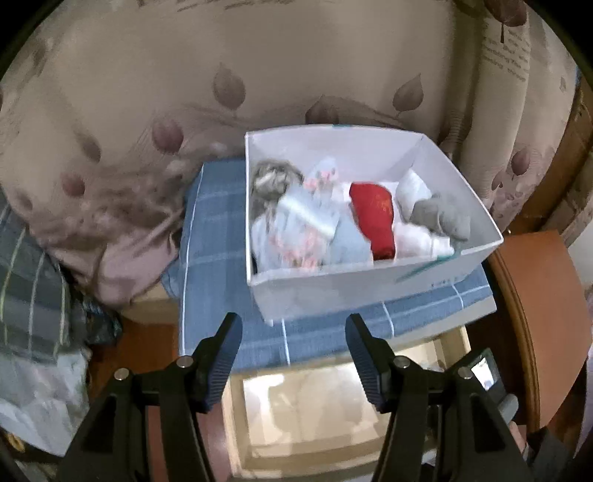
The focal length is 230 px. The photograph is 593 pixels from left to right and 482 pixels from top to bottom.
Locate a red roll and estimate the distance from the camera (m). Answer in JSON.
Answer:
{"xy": [374, 214], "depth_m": 0.282}

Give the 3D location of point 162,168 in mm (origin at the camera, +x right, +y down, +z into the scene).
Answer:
(-274, -182, 398)

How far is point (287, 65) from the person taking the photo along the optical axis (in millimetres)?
244

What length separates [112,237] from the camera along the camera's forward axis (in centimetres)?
52.2

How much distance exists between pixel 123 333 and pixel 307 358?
854mm

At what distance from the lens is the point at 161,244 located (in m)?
0.553

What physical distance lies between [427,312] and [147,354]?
873mm

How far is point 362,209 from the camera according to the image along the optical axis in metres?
0.298

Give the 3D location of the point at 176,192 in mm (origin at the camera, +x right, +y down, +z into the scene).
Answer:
(-279, -150, 479)

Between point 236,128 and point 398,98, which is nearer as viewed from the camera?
point 398,98

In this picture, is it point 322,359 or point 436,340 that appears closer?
point 322,359

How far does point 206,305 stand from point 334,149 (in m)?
0.296

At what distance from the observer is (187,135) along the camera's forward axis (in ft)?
1.207

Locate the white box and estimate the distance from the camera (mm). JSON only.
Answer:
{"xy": [333, 285], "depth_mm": 199}

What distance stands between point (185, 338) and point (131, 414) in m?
0.233

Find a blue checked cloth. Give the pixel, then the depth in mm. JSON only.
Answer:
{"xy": [218, 230], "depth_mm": 341}

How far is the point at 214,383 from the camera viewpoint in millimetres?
73

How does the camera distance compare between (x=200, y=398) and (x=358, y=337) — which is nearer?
(x=200, y=398)

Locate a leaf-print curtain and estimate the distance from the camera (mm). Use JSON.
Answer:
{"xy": [259, 74], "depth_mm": 256}

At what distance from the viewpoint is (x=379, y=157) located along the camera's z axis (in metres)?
0.347

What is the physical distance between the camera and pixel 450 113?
12.08 inches
